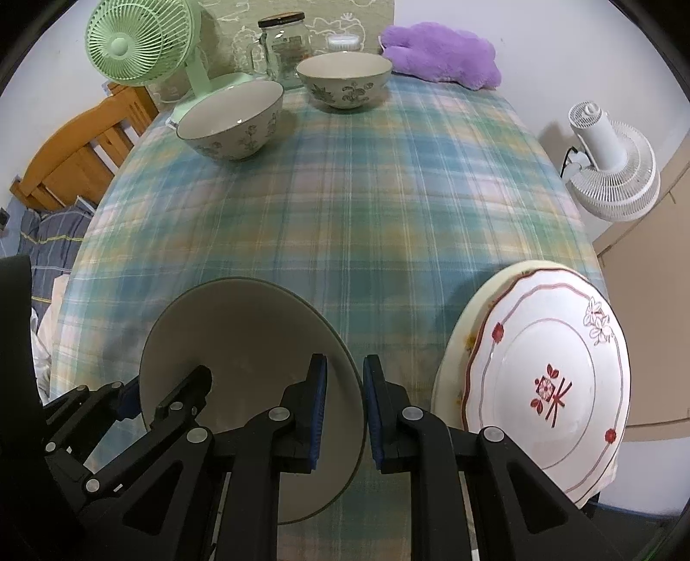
The range from the camera to the larger at pixel (x=231, y=121) is 26 cm.
Of the two, the smaller at pixel (x=344, y=80) and pixel (x=480, y=159), the one nearest the camera is the smaller at pixel (x=344, y=80).
In the real scene, the smaller at pixel (x=344, y=80) and the larger at pixel (x=231, y=121) are separated by 14 cm, point to point.
